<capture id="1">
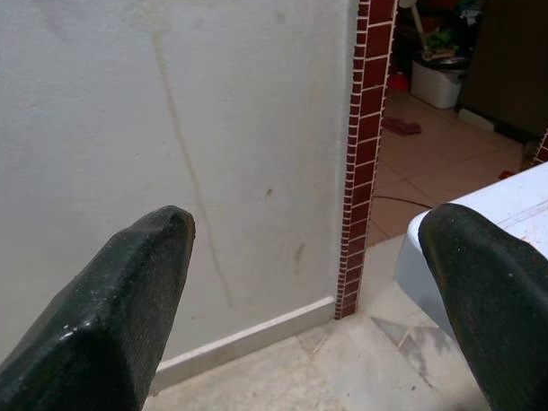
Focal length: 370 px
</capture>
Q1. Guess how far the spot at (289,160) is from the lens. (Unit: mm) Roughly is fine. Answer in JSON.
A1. {"result_mm": 671}

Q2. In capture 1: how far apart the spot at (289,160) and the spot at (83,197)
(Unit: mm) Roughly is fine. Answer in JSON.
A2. {"result_mm": 349}

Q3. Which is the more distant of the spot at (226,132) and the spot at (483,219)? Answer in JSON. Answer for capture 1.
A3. {"result": "spot at (226,132)"}

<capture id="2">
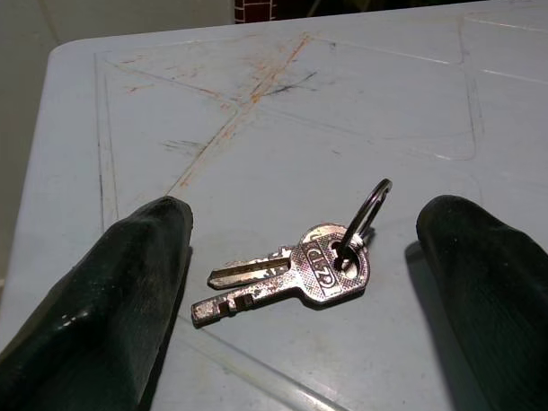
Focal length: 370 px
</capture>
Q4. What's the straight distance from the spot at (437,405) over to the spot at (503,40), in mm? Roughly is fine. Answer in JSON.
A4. {"result_mm": 276}

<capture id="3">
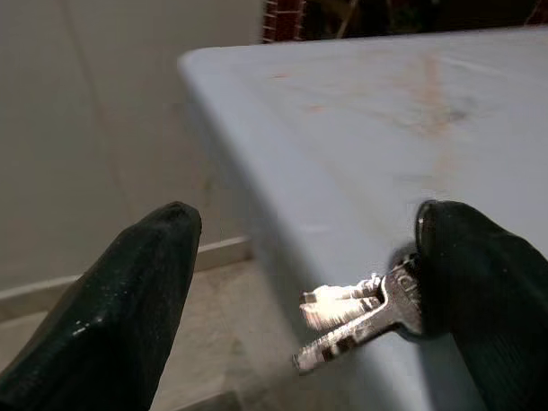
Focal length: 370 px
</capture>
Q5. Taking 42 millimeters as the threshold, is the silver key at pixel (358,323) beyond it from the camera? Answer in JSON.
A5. {"result": true}

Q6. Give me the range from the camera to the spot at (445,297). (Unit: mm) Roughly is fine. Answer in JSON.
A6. {"result_mm": 86}

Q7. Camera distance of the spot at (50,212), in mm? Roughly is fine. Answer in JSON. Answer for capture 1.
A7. {"result_mm": 558}

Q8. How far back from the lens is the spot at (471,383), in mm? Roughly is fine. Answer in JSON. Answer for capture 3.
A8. {"result_mm": 78}

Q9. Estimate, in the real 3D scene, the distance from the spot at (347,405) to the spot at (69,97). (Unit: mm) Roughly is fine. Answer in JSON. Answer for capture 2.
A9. {"result_mm": 187}

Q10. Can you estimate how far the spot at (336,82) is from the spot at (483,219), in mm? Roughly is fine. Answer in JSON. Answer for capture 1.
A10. {"result_mm": 575}

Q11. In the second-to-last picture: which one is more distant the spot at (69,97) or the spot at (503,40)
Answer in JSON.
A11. {"result": "spot at (503,40)"}

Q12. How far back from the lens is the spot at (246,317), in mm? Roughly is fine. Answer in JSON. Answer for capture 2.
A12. {"result_mm": 96}

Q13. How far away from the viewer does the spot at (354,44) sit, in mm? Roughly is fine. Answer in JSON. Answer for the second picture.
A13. {"result_mm": 246}

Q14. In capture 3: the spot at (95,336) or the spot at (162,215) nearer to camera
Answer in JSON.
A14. {"result": "spot at (95,336)"}

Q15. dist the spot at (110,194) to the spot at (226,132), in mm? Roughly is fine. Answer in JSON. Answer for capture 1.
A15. {"result_mm": 207}

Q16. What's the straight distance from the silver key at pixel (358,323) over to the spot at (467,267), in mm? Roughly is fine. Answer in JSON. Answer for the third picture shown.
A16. {"result_mm": 28}

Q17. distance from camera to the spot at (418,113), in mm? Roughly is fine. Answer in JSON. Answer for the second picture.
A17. {"result_mm": 177}

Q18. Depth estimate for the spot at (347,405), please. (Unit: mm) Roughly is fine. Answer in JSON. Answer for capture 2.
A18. {"result_mm": 81}

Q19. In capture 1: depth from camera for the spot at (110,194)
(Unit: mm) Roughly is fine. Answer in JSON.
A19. {"result_mm": 578}

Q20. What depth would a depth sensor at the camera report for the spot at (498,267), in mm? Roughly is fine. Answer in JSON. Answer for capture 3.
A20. {"result_mm": 67}

